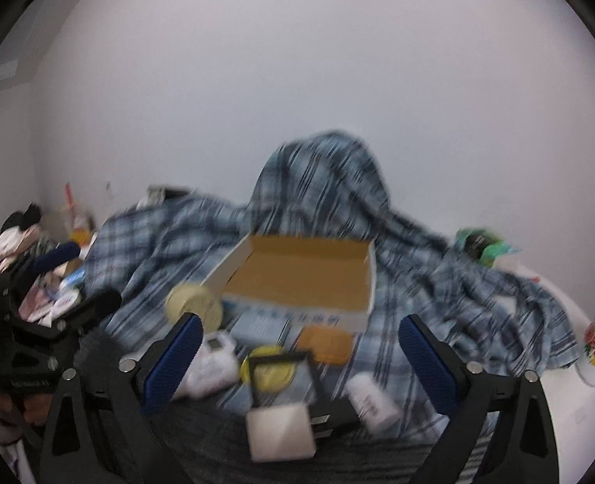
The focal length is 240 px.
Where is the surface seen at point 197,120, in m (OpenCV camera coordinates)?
(-0.284, -0.346, 0.579)

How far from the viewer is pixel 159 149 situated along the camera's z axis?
0.66 meters

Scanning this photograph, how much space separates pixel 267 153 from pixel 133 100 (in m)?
0.59

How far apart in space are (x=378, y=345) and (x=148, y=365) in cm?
26.4

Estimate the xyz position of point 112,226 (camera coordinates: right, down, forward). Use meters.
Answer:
(-0.436, -0.040, 0.444)

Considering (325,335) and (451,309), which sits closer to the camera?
(325,335)

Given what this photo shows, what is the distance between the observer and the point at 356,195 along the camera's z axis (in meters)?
0.40

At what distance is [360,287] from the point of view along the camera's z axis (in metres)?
0.37

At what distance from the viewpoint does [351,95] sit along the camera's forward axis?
1.488 feet

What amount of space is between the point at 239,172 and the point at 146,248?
0.31 metres

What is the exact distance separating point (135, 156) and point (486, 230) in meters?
1.13

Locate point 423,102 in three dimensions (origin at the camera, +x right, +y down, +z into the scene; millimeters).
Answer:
(274, -307, 408)

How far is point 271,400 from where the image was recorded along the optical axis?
0.20 m

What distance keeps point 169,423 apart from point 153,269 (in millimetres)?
336

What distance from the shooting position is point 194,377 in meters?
0.19

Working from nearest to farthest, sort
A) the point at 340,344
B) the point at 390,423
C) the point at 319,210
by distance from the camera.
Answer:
the point at 390,423 < the point at 340,344 < the point at 319,210

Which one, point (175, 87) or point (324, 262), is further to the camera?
point (175, 87)

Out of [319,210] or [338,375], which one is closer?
[338,375]

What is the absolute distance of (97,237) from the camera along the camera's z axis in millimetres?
415

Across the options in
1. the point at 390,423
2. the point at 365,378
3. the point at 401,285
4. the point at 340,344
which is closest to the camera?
the point at 390,423

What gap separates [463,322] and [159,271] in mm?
524

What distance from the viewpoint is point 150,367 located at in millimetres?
61

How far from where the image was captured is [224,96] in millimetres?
531
